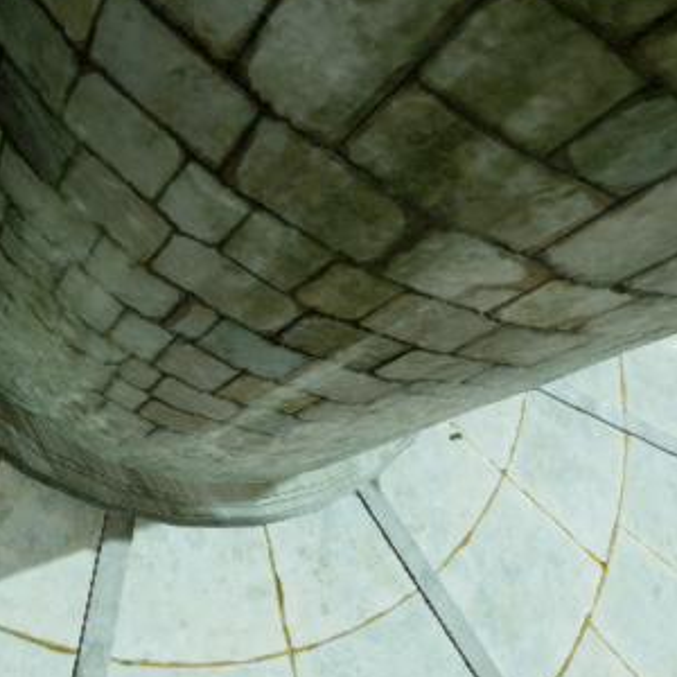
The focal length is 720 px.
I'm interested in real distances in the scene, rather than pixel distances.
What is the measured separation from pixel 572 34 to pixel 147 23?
48.4 inches

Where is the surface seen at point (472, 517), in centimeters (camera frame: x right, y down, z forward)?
(121, 169, 737)

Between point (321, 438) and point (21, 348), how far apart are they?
1.99 m

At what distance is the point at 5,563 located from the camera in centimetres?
489

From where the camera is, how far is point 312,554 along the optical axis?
6276 mm

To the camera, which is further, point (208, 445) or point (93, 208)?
point (208, 445)

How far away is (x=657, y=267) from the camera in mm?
2729

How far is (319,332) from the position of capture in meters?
3.22

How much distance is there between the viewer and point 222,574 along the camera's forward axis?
5.77 metres

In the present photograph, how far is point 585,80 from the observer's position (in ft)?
6.33

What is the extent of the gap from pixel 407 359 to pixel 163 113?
1599mm

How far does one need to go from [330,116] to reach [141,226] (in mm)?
1103

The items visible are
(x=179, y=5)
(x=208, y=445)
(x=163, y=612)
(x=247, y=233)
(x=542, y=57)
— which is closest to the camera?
(x=542, y=57)

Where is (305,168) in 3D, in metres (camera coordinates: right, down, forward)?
(-0.12, -0.57, 2.39)

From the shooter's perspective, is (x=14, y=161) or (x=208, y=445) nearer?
(x=14, y=161)

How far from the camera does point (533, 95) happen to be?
1.99 metres

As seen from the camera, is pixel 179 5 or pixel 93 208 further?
pixel 93 208

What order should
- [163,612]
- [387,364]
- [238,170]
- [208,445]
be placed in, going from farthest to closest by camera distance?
[163,612] → [208,445] → [387,364] → [238,170]

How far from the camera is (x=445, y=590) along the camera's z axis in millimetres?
6854

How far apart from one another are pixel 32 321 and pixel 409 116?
9.08 feet

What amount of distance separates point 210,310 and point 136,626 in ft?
10.3

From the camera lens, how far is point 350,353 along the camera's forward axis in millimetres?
3382

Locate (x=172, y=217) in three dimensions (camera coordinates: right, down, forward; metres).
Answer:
(-0.67, -0.49, 2.78)
